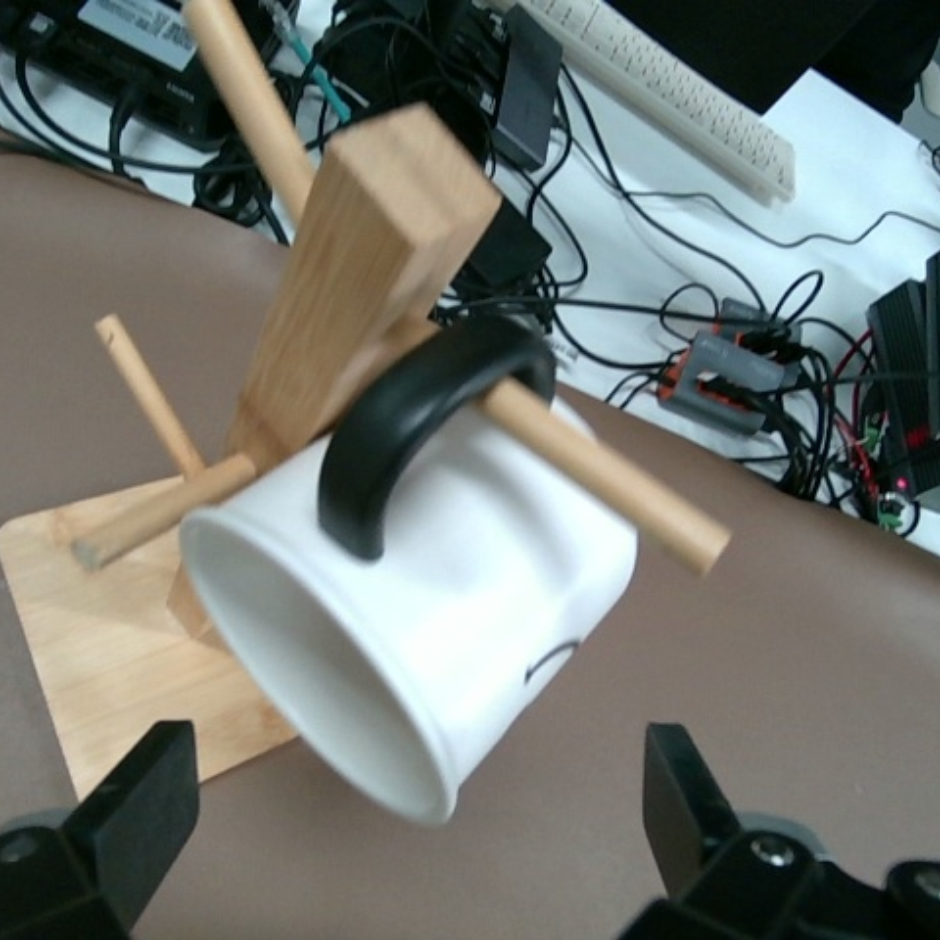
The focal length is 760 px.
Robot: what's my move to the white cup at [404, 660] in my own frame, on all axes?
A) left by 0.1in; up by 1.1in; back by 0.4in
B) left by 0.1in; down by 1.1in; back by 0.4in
A
